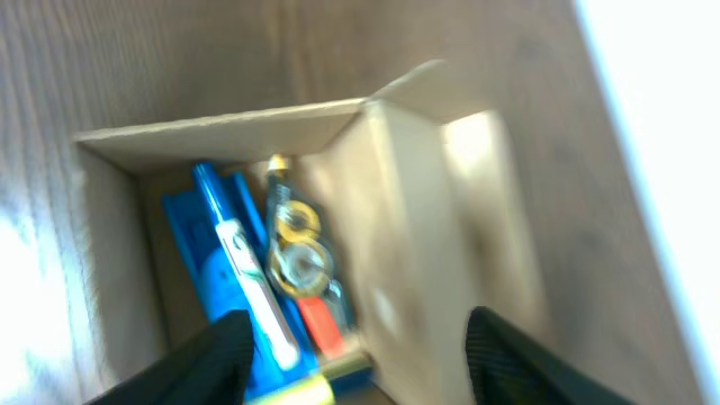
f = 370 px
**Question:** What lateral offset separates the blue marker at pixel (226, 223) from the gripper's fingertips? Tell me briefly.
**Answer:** 0.078 m left or so.

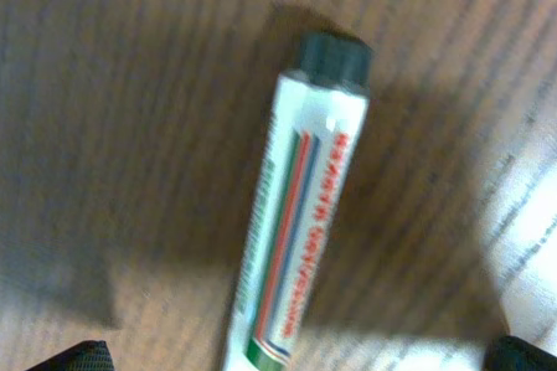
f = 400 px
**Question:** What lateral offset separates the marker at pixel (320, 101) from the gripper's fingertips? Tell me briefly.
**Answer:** 0.004 m right or so.

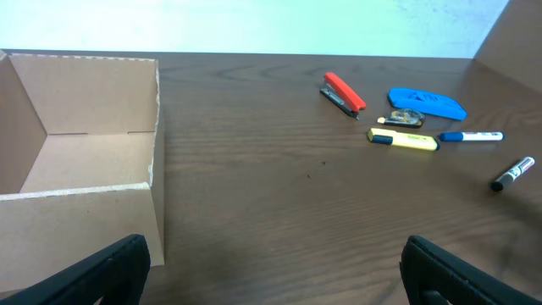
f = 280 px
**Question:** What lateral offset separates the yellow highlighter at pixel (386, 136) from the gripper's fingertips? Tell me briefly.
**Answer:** 0.175 m right or so.

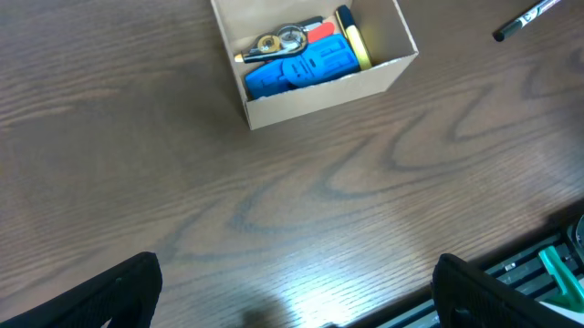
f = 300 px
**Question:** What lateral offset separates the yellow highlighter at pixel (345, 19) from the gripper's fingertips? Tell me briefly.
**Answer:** 0.069 m right or so.

